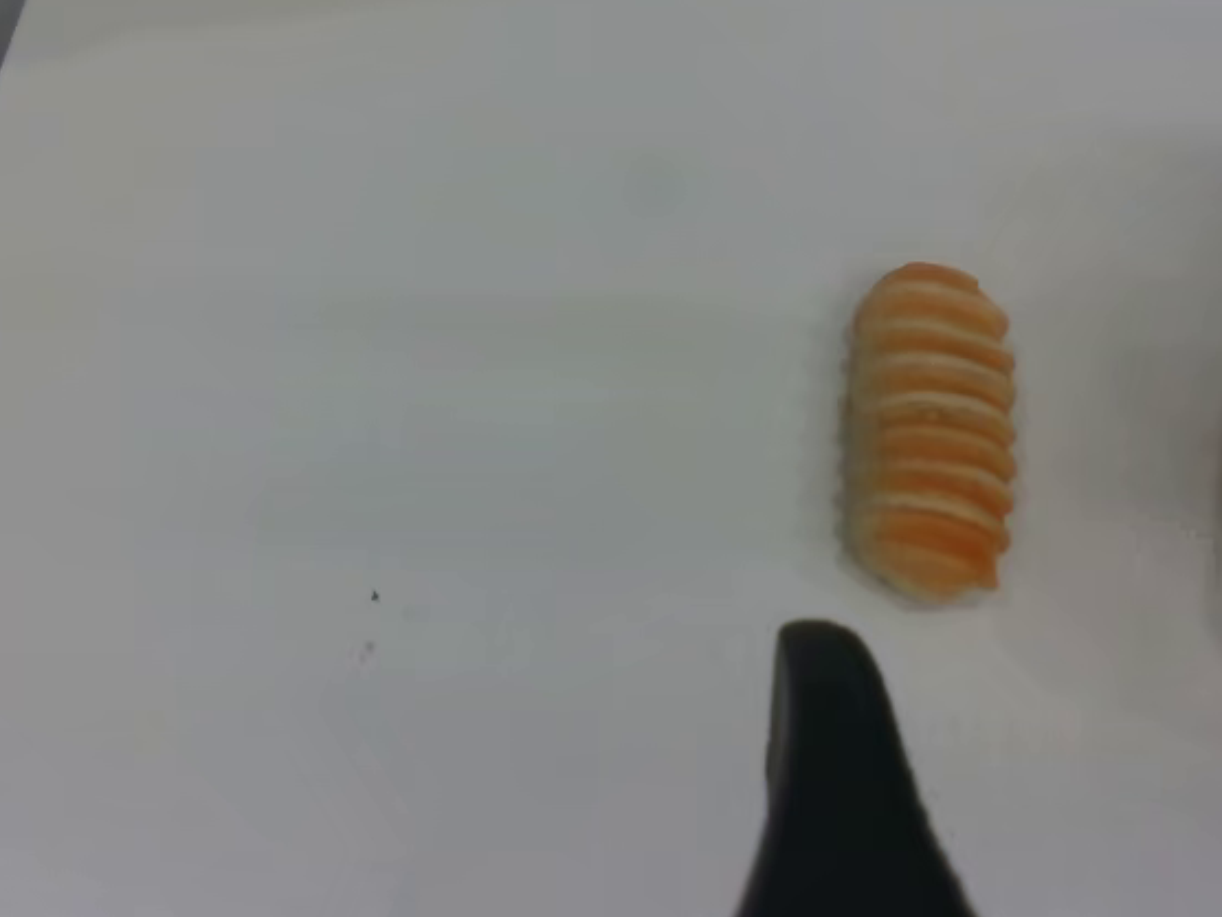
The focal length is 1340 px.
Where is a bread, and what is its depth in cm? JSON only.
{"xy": [930, 429], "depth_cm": 51.6}
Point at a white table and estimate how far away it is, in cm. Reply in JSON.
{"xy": [405, 306], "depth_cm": 58.1}
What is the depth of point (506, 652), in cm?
50.5
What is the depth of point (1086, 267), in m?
0.602
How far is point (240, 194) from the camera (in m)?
0.610
